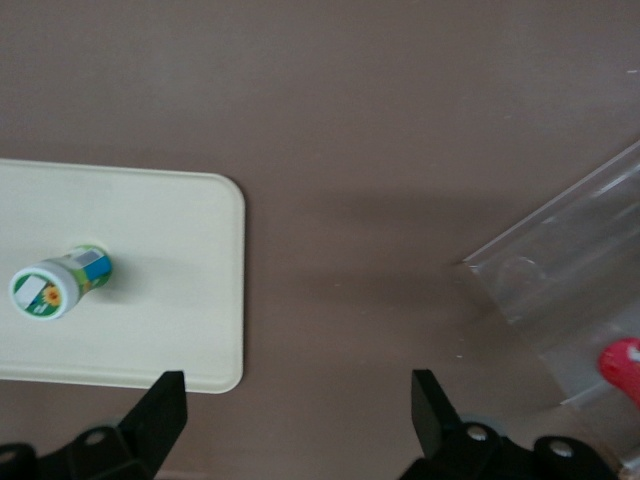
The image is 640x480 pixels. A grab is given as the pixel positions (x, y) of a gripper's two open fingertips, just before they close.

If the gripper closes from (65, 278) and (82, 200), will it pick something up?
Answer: No

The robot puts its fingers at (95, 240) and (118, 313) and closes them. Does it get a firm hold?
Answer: No

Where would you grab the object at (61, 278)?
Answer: [[36, 251], [83, 314]]

